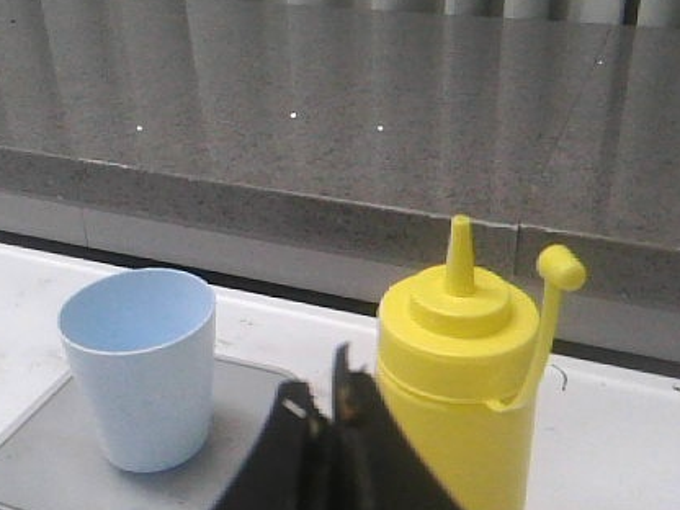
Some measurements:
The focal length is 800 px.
Prompt: How far is pixel <551, 188> from me, looking through this camera, in inches? Format: JSON
Response: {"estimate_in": 22.8}

Prompt: So how far away from us is pixel <178, 448> in this picture, in inches? Format: JSON
Response: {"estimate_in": 15.8}

Prompt: How distant is pixel <31, 275> from pixel <178, 448>, in inches? Format: JSON
Response: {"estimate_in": 12.9}

Prompt: Need depth of pixel <463, 311> from the camera. Answer in inches. Format: JSON
Response: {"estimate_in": 11.5}

Prompt: How distant is pixel <211, 195> from pixel <456, 22>, in inches? Format: JSON
Response: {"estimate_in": 23.2}

